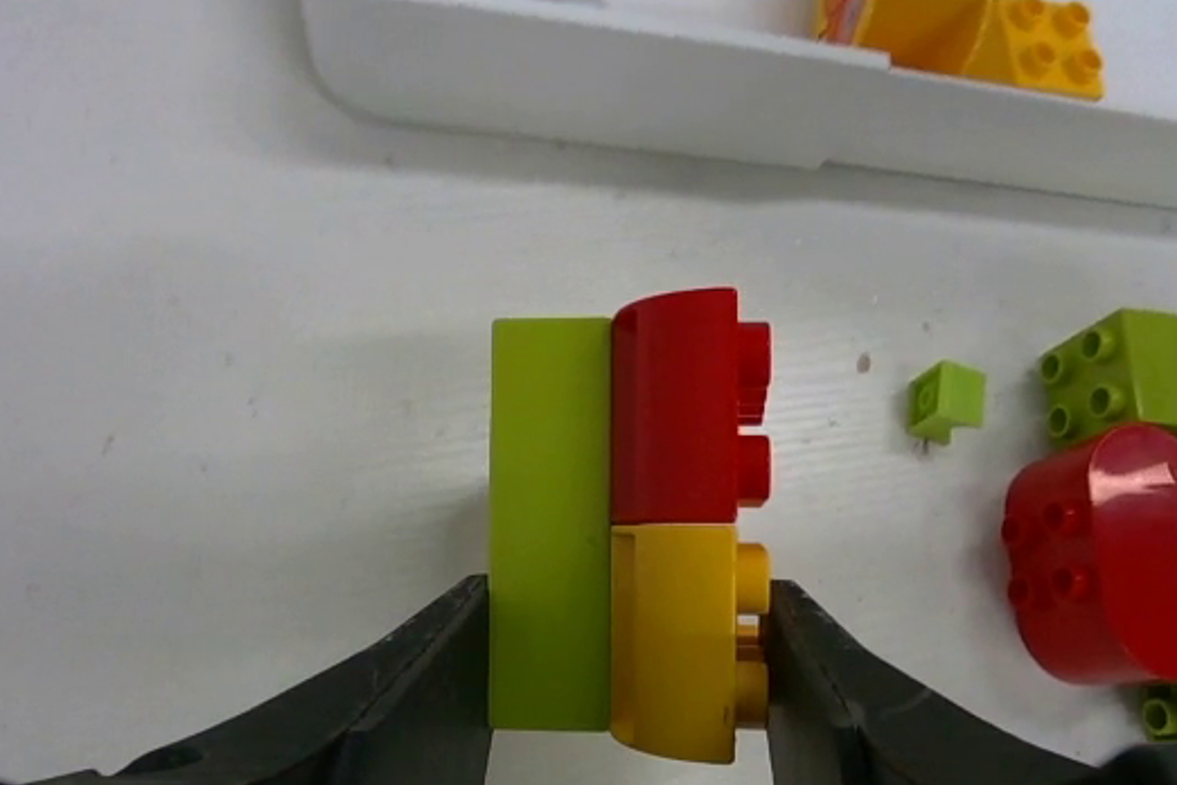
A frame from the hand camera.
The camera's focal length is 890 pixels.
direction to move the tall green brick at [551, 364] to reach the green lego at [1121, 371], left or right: right
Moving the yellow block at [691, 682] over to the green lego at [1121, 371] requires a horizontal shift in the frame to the right.
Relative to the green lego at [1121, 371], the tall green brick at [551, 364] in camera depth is closer.
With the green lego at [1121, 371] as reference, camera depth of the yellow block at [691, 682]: closer.
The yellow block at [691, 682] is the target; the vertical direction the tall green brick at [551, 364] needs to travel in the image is down.
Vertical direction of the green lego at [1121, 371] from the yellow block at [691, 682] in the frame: up
